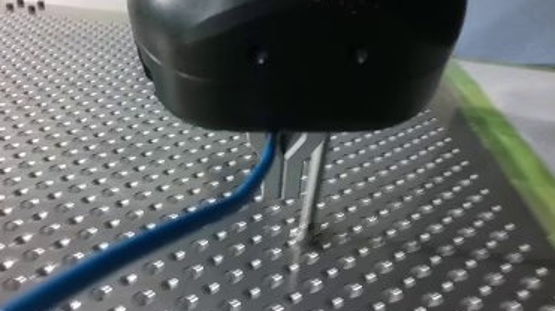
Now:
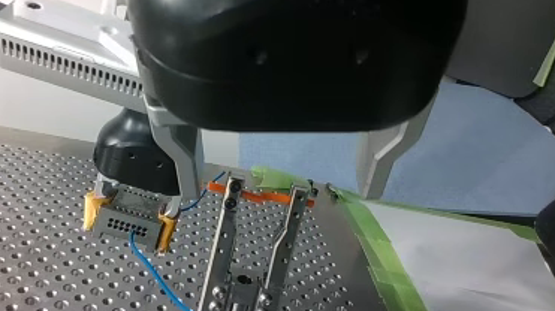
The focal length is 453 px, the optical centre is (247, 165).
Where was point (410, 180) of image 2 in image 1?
[502, 37]
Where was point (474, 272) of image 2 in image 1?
out of view
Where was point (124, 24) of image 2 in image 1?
out of view
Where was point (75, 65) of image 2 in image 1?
out of view
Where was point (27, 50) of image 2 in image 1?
out of view
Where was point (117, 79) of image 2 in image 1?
out of view
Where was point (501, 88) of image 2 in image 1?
out of view
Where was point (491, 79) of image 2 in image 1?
out of view
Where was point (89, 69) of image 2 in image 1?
out of view
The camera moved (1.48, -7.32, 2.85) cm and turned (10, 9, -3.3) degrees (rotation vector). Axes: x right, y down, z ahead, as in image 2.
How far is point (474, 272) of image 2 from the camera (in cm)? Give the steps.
In image 1: out of view, so can't triangulate
Depth ≈ 52.5 cm
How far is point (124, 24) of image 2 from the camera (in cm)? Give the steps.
In image 1: out of view, so can't triangulate
Depth ≈ 23.8 cm
